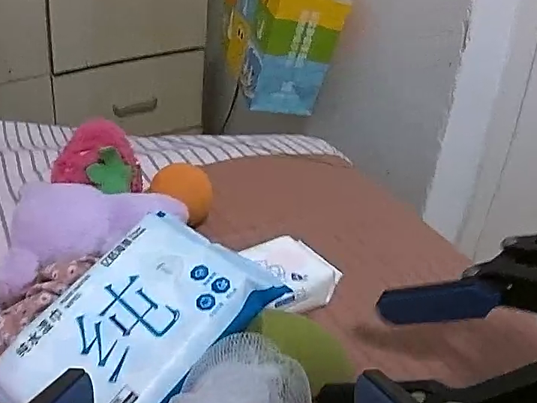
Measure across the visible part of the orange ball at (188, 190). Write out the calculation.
True size ≈ 3.9 cm
Edges: (162, 167), (209, 209)
Size in the image = √((209 − 162)² + (209 − 167)²) = 63 px
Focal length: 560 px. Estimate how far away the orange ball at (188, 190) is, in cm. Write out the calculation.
Distance = focal length × true size / size in the image = 560 × 3.9 / 63 = 34.7 cm
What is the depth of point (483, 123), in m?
0.688
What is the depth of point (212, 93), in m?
1.273
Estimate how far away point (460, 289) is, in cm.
23.1
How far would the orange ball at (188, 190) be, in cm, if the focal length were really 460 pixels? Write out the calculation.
Distance = focal length × true size / size in the image = 460 × 3.9 / 63 = 28.5 cm
